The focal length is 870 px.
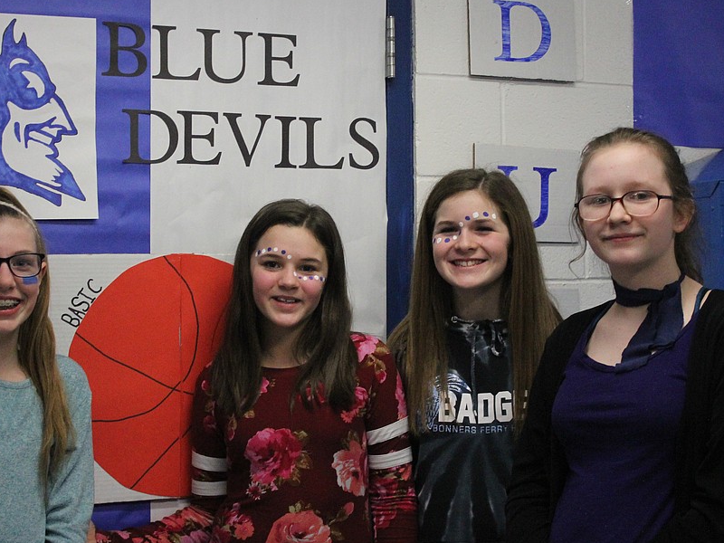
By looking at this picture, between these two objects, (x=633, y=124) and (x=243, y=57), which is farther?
(x=633, y=124)

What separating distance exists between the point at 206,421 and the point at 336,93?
0.73 metres

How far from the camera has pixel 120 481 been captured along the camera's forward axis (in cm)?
173

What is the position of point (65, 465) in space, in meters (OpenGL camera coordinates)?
(-0.52, -0.34, -1.51)

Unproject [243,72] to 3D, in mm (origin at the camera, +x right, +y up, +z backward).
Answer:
(-245, 413, -1788)

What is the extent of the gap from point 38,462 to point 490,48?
4.18 feet

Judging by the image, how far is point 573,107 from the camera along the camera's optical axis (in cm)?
204

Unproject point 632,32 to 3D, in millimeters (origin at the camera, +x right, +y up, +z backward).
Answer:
(648, 575, -2097)

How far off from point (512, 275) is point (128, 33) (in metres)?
0.90

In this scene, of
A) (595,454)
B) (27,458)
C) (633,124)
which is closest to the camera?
(595,454)

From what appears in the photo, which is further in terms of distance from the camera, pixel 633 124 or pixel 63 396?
pixel 633 124

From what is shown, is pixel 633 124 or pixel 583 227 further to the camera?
pixel 633 124

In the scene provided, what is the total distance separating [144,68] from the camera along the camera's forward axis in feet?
5.67

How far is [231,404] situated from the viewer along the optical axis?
1633 millimetres

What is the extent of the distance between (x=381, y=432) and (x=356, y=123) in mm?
659

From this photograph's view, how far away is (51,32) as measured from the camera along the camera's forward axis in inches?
65.6

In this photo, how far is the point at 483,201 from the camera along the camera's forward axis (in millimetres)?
1684

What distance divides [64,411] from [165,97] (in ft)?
2.13

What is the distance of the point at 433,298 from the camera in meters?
1.72

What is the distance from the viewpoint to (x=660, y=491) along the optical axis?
1.16m

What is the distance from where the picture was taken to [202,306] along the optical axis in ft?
5.82

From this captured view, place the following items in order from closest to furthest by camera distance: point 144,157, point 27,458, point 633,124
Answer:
point 27,458 → point 144,157 → point 633,124

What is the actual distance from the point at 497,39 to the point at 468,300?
636mm
